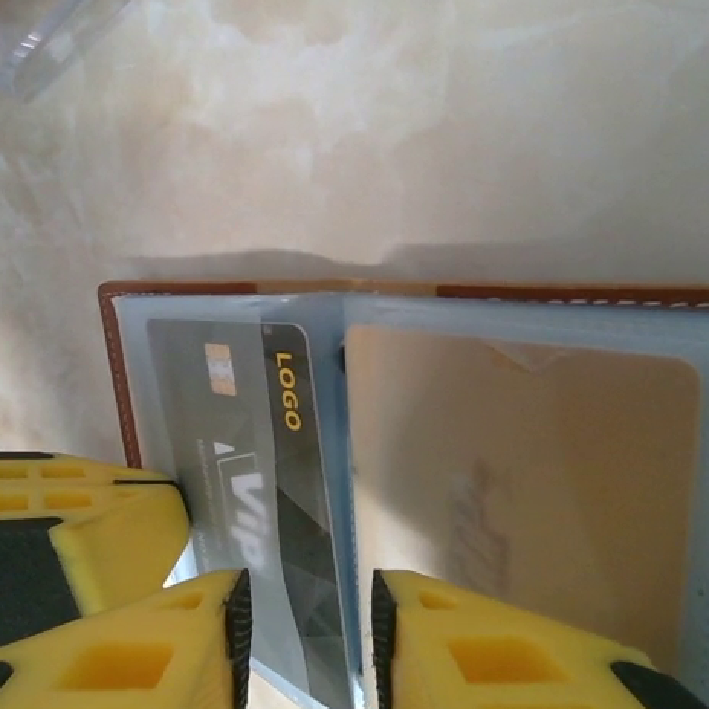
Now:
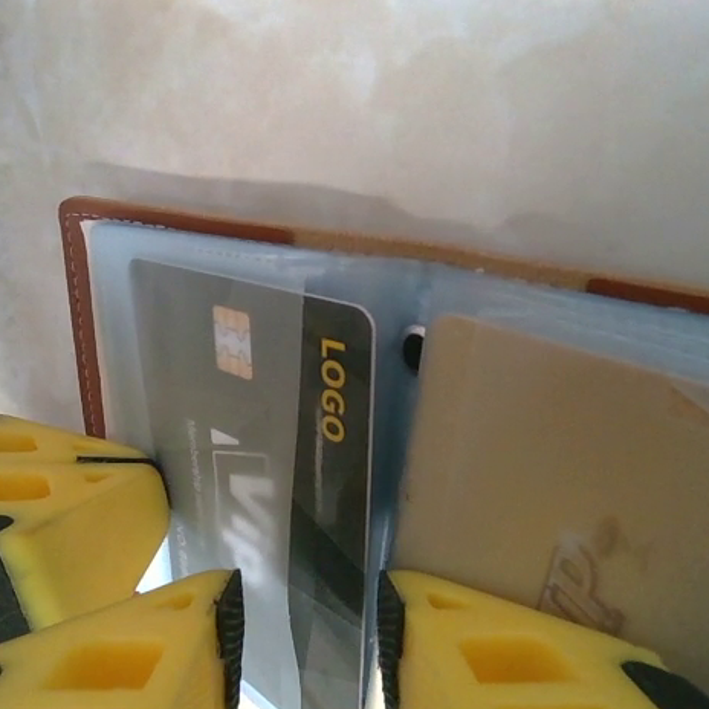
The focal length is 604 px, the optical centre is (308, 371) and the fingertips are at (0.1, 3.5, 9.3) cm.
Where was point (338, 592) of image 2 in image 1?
[315, 556]
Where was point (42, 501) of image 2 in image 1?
[85, 509]
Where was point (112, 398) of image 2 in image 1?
[143, 434]
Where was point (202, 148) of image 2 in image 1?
[197, 226]
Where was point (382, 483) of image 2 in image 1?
[334, 460]
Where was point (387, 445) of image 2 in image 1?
[335, 431]
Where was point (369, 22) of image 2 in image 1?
[303, 125]
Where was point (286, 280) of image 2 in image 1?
[248, 315]
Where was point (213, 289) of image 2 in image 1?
[202, 331]
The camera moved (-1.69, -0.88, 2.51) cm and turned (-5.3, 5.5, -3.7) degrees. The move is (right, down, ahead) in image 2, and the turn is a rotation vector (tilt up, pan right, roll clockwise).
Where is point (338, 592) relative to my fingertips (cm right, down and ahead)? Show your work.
Match in image 1: (315, 556)
Lens distortion: small
Corrected for the turn = (315, 556) rotated by (5.3, -5.5, 3.7) degrees = (247, 495)
Disparity in y = 495 - 592 = -97 px
Pixels from centre = 495 - 371 = 124 px
Depth = (focal length * move down - pixels from centre * move ahead) / disparity = (604 * (-0.88) - 124 * 2.51) / (-97) = (-531.52 - 311.24) / (-97) = -842.76 / (-97) = 8.7 cm
Right of the camera = (x - centre x) * depth / focal length = (338 - 308) * 8.7 / 604 = 0.4 cm
Down from the camera = (y - centre y) * depth / focal length = (592 - 371) * 8.7 / 604 = 3.2 cm
Offset = (right, down, depth) - fingertips = (0.4, 3.2, 8.7) - (0.1, 3.5, 9.3) = (0.3, -0.3, -0.6) cm
Between the fingers? yes
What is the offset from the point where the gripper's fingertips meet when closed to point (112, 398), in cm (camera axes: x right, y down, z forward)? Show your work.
Match in image 1: (143, 434)
Lens distortion: small
Corrected for the turn = (143, 434) rotated by (5.3, -5.5, 3.7) degrees = (78, 366)
Disparity in x = 78 - 112 = -34 px
Pixels from centre = 78 - 308 = -230 px
Depth = (focal length * move right - pixels from centre * move ahead) / disparity = (604 * (-1.69) - (-230) * 2.51) / (-34) = (-1020.76 - (-577.3)) / (-34) = -443.46 / (-34) = 13.0 cm
Right of the camera = (x - centre x) * depth / focal length = (112 - 308) * 13.0 / 604 = -4.2 cm
Down from the camera = (y - centre y) * depth / focal length = (398 - 371) * 13.0 / 604 = 0.6 cm
Offset = (right, down, depth) - fingertips = (-4.2, 0.6, 13.0) - (0.1, 3.5, 9.3) = (-4.3, -2.9, 3.7) cm
Between the fingers? no
